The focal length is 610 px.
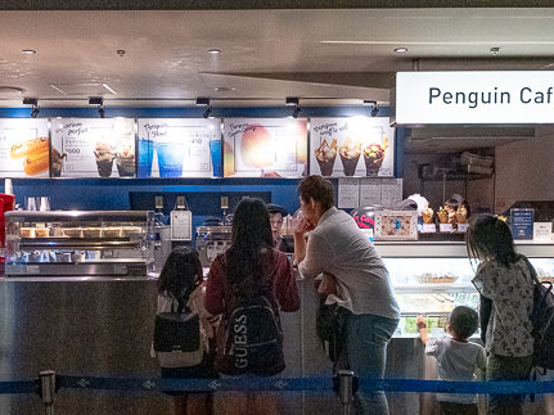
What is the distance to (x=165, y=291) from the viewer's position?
3.63 m

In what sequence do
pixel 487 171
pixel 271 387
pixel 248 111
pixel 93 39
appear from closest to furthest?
pixel 271 387 < pixel 93 39 < pixel 248 111 < pixel 487 171

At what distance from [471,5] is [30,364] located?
379 centimetres

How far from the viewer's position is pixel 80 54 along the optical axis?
502 centimetres

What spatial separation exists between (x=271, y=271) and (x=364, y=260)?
0.61m

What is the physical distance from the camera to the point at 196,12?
12.9ft

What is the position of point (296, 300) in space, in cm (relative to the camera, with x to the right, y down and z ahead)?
(11, 55, 358)

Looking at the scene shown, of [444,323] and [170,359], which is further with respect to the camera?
[444,323]

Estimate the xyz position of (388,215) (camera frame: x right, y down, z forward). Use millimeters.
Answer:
(900, 68, 4921)

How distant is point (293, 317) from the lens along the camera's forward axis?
13.6 feet

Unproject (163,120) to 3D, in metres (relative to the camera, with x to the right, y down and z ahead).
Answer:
(-1.36, -1.04, 7.30)

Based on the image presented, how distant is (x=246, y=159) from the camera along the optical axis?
7.30 meters

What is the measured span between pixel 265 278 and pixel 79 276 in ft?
6.13

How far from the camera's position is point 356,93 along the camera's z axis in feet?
21.3

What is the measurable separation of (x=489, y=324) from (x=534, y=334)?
0.84ft

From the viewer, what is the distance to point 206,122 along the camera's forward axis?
7317 millimetres

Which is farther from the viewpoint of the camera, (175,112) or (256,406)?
(175,112)

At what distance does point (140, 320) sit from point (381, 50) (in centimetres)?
287

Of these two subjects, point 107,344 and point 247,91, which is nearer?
point 107,344

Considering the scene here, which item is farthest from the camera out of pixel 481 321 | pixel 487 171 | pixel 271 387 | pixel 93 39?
pixel 487 171

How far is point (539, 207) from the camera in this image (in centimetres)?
649

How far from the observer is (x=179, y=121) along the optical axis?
7296 mm

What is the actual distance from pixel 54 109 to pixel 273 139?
270 cm
